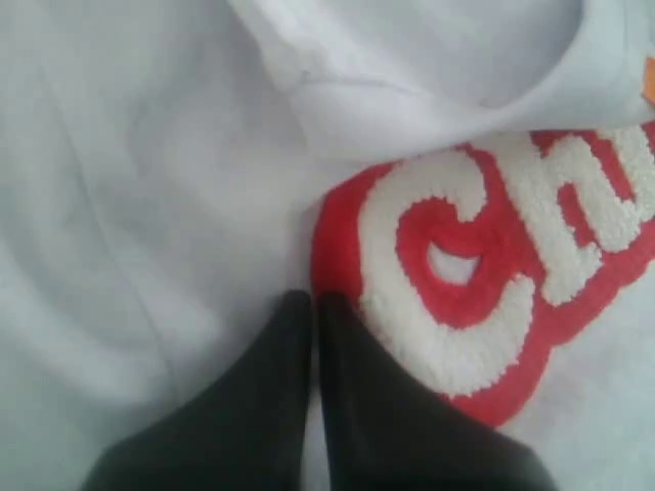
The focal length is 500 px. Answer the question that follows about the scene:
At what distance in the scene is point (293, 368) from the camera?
3.27 inches

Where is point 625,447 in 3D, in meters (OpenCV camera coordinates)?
(0.097, 0.073, 0.165)

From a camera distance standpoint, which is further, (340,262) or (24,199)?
(340,262)

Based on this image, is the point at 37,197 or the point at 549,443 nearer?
the point at 37,197

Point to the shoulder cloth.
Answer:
[409, 92]

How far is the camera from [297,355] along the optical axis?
3.47 inches

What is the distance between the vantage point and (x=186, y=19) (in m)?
0.11

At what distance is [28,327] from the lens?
0.330 ft

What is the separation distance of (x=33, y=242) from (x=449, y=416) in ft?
0.28

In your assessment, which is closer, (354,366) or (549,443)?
(354,366)

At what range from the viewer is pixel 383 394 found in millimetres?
74

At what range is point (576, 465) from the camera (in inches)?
6.14

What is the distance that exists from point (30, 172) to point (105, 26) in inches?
1.34

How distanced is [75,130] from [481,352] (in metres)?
0.12

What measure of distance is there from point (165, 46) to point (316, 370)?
0.272ft

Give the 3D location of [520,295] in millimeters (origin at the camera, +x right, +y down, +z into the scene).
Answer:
(58, 22, 151)

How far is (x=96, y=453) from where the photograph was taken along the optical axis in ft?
0.35

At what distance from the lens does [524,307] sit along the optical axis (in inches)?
5.94
